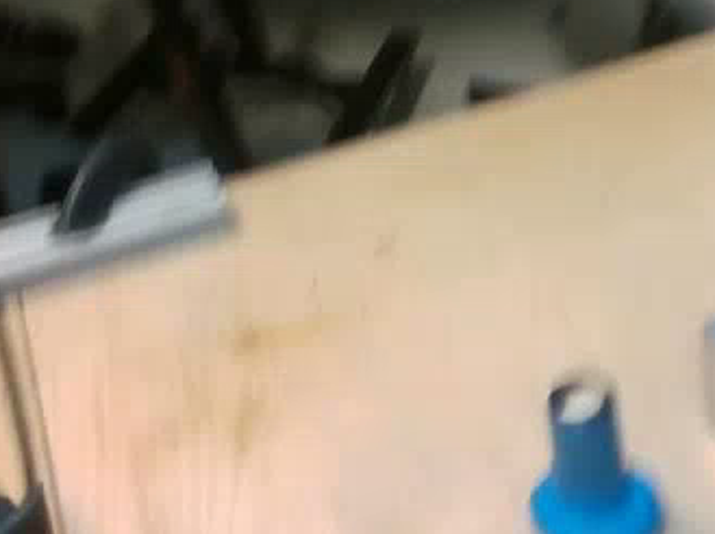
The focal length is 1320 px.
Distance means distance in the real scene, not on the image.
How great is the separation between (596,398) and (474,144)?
297 mm

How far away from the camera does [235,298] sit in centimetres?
65.5

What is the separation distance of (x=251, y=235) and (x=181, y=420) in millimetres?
136

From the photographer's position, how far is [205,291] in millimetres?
664

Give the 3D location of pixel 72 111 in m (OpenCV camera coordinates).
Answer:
(-0.495, -0.271, 2.344)

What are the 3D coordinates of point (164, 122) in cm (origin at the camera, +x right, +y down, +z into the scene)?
(-31.6, -23.7, 219.3)

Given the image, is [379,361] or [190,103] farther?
[190,103]

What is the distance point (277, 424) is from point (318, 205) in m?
0.166

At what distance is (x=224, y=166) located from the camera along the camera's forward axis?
1.700 m

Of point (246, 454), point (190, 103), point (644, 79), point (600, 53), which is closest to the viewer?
point (246, 454)

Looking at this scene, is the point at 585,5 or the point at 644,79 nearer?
the point at 644,79

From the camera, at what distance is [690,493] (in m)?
0.508

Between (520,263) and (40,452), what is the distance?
0.783 feet

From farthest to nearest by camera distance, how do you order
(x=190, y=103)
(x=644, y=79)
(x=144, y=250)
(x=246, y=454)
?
(x=190, y=103)
(x=644, y=79)
(x=144, y=250)
(x=246, y=454)

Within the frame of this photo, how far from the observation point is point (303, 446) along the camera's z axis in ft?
1.855

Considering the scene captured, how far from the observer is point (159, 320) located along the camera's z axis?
2.138ft

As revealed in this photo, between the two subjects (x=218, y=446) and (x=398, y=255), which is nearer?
(x=218, y=446)

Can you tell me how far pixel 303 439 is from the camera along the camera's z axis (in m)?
0.568

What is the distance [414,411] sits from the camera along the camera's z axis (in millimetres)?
570

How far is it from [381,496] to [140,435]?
4.68 inches

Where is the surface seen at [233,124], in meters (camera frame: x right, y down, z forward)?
(-0.157, -0.181, 1.695)

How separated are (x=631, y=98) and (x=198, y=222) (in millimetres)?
253

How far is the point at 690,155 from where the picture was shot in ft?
2.271
